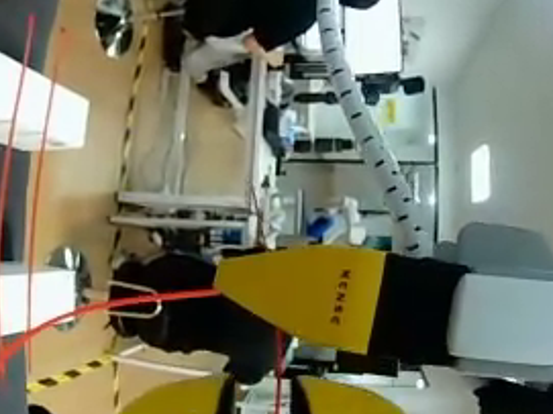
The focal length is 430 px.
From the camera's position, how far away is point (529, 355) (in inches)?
3.30

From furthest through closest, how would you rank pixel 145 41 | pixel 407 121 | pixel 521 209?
pixel 407 121 > pixel 521 209 > pixel 145 41

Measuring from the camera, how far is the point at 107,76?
197.1 centimetres

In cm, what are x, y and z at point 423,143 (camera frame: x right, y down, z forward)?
(211.9, -89.8, 590.5)

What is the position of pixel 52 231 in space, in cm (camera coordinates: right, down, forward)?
(-94.3, 10.9, 163.8)

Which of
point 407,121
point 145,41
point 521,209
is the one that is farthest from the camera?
point 407,121

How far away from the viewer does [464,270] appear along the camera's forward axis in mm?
98

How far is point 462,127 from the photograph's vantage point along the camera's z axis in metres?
5.225

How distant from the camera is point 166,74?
262.3cm

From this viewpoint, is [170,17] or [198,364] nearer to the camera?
[170,17]

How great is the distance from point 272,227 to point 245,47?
83.4cm

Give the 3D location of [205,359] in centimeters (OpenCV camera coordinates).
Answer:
(-61.8, 134.4, 357.2)

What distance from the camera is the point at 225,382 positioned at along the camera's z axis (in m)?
0.097

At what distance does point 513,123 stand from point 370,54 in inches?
77.75

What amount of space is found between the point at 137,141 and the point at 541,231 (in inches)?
114.12

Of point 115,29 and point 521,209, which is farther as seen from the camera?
point 521,209

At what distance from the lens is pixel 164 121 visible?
265.6 centimetres

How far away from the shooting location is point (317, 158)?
19.905ft

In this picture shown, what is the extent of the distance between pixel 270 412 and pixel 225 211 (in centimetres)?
314.6

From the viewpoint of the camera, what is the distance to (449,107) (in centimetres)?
576.2

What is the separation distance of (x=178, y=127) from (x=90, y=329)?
1257 millimetres

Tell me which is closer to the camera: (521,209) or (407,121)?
(521,209)

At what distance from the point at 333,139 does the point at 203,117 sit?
2272 millimetres
